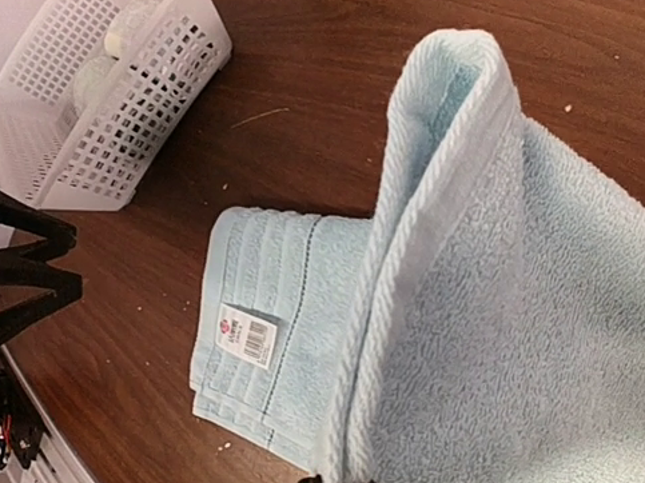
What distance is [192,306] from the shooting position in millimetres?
331

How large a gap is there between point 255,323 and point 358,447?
21.3 centimetres

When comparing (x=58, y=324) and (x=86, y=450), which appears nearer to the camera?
(x=86, y=450)

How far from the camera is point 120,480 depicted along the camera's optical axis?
0.323m

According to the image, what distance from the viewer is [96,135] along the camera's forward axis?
12.46 inches

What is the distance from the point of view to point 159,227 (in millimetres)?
374

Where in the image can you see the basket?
(111, 71)

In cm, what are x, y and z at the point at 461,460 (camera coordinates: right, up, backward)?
(4.4, -6.9, -12.7)

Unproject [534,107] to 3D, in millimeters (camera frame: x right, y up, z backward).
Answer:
(129, 83, -249)

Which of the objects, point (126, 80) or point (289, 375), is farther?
point (126, 80)

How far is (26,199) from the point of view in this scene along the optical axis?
33.3 centimetres

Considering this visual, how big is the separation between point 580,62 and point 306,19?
0.229m

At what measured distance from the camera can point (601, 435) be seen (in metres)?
0.135

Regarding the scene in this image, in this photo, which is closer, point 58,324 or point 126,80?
point 126,80

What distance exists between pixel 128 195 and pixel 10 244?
1.020 ft

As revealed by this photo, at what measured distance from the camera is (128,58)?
0.293 m

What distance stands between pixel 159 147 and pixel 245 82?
0.319 feet

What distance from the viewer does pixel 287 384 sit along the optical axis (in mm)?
270
